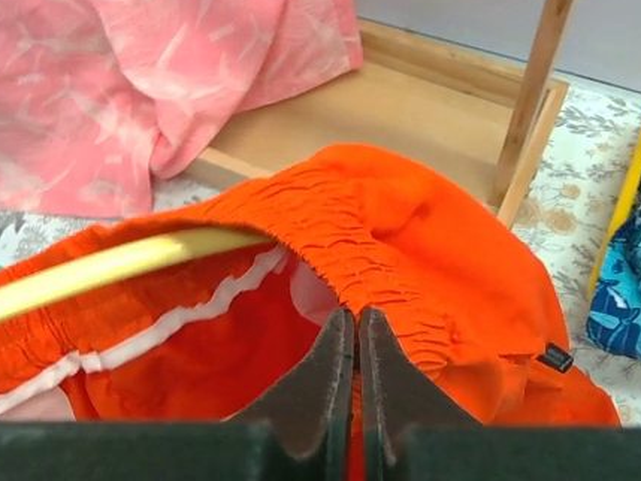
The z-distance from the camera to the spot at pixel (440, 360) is 164 millimetres.
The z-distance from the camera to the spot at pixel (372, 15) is 741 millimetres.
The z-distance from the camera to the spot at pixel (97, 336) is 261 millimetres.
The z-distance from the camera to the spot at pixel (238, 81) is 587 millimetres.
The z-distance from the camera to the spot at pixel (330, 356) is 108 millimetres.
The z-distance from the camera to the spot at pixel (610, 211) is 570 millimetres.
